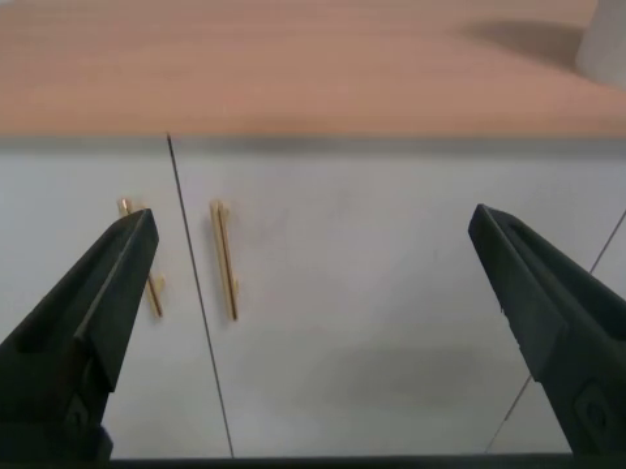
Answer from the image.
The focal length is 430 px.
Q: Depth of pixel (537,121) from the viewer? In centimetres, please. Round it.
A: 33 centimetres.
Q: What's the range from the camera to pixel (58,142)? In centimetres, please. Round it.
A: 34 centimetres.
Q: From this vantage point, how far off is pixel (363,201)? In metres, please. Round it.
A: 0.38 metres.
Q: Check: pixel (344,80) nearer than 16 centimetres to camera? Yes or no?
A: No.
